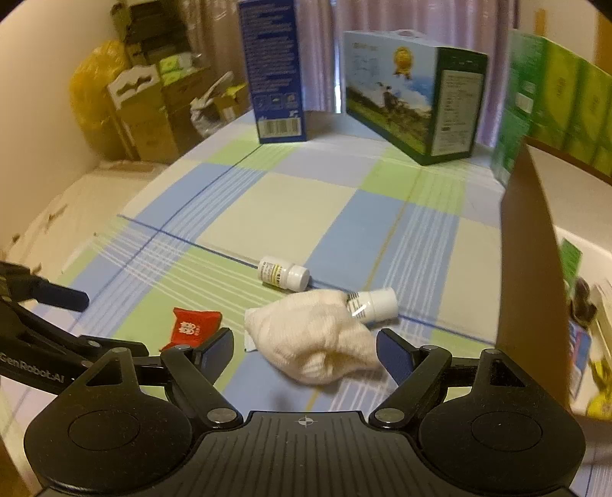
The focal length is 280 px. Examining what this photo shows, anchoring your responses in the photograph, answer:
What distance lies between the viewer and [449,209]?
351 mm

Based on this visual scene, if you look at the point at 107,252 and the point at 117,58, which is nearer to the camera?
the point at 107,252

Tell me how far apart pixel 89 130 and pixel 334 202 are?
5.055 feet

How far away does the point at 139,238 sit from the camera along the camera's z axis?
14.35 inches

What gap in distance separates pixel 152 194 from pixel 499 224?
545 mm

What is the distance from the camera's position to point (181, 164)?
0.491 meters

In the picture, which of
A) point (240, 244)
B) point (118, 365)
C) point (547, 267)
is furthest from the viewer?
point (240, 244)

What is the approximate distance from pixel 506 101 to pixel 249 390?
0.527 meters

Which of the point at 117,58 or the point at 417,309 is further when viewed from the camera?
the point at 117,58

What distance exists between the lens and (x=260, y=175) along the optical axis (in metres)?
0.435

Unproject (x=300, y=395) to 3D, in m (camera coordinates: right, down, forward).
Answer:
(-0.004, 0.106, 0.216)

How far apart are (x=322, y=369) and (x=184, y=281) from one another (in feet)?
0.642

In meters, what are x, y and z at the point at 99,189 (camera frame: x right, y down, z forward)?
(-0.993, -0.367, 1.091)

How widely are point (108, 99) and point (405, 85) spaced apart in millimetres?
1357

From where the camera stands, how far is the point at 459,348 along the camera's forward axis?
0.746 feet

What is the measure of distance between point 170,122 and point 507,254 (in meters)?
1.168

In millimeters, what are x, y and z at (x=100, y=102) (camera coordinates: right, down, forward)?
(-1011, -806, 975)

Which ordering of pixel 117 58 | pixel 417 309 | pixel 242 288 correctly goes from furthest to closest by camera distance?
1. pixel 117 58
2. pixel 242 288
3. pixel 417 309

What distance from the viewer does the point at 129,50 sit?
1.039 m

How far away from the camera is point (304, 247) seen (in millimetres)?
325

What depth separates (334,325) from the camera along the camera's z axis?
0.191 metres

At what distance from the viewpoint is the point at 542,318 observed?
0.140 m

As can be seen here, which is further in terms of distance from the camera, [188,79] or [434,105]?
[188,79]
